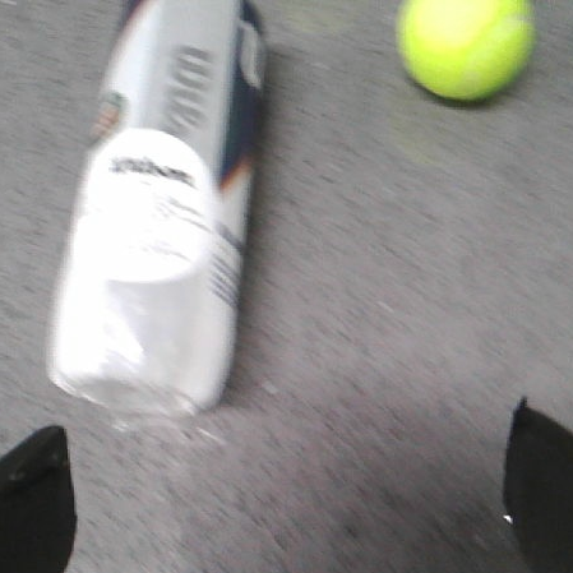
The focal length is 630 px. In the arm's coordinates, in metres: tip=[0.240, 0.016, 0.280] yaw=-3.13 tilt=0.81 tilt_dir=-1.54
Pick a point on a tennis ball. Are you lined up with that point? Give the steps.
Tennis ball: at (465, 47)
Spot straight below the gripper: (304, 541)
Error right in the picture: about 0.091 m
Error up in the picture: about 0.229 m
Picture right, in the arm's axes = (cos(yaw), sin(yaw)) = (cos(-3.13), sin(-3.13)) = (-1.000, -0.012)
Picture up, in the arm's axes = (-sin(yaw), cos(yaw)) = (0.012, -1.000)
Move = error right * picture right + error up * picture up = 0.091 * (-1.000, -0.012) + 0.229 * (0.012, -1.000) = (-0.088, -0.230) m
Goal = tip + move = (0.240, 0.016) + (-0.088, -0.230) = (0.152, -0.214) m
Distance to move = sqrt((-0.088)^2 + (-0.230)^2) = 0.246 m
Lined up (within 0.02 m)? 0.246 >= 0.02, so no
